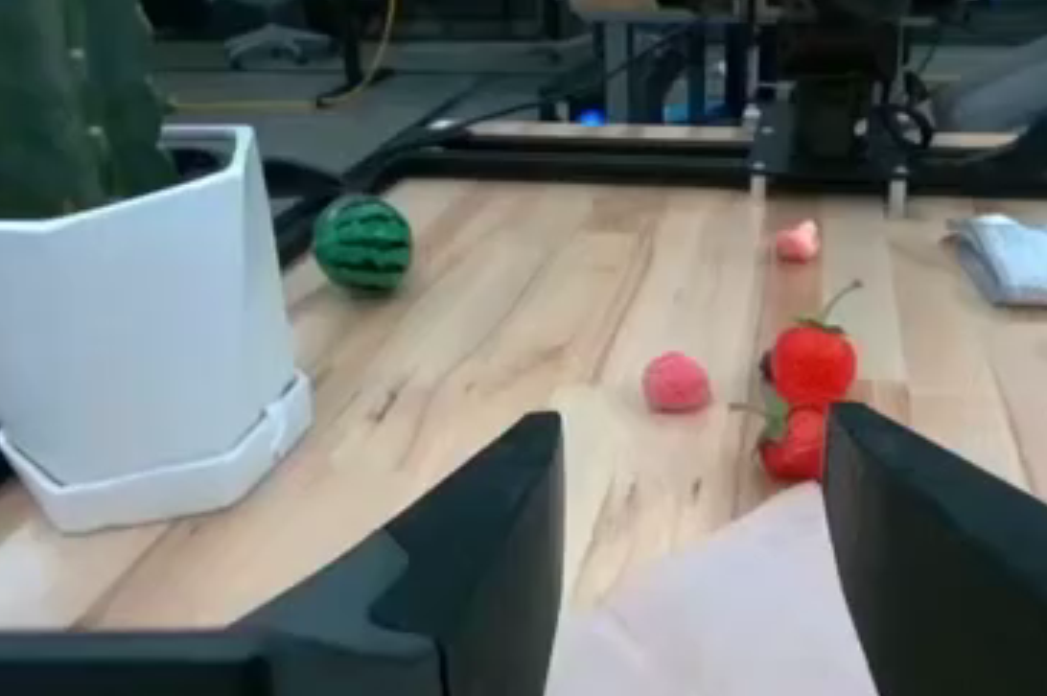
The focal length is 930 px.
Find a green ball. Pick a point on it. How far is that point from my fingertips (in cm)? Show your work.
Where the fingertips would meet: at (689, 447), depth ≈ 11.0 cm
Green ball: at (358, 234), depth ≈ 57.2 cm
Forward = object depth - fingertip depth = 57.2 - 11.0 = 46.2 cm
Right of the fingertips ≈ -16.0 cm
Down from the fingertips ≈ -5.0 cm
Straight-line distance = √(forward² + right² + down²) = √(46.2² + (-16.0)² + (-5.0)²) = 49.1 cm
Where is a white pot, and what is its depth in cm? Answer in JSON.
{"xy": [104, 309], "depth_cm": 34.4}
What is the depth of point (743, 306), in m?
0.563
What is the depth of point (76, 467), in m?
0.376
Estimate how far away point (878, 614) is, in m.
0.089
